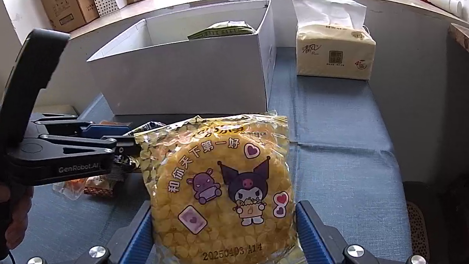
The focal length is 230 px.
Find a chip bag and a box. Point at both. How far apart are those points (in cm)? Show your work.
Chip bag: pixel (217, 176), depth ≈ 10.8 cm
Box: pixel (149, 70), depth ≈ 31.4 cm
Difference across the image ≈ 16.1 cm
Depth difference = 31.4 − 10.8 = 20.6 cm
Total distance = √(difference across the image² + depth difference²) = √(16.1² + 20.6²) = 26.1 cm
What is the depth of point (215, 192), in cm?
10.6
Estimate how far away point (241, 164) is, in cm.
11.1
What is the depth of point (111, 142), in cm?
18.6
